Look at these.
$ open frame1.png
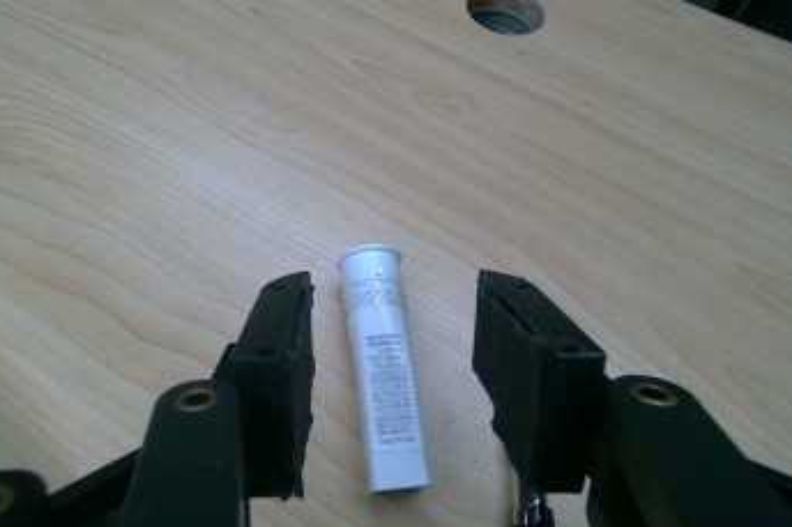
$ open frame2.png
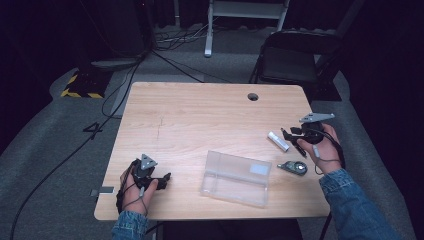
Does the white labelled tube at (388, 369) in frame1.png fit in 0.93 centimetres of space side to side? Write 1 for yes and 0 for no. 0
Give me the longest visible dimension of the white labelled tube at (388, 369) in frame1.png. approximately 8.7 centimetres
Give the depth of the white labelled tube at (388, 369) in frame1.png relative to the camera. approximately 17.5 centimetres
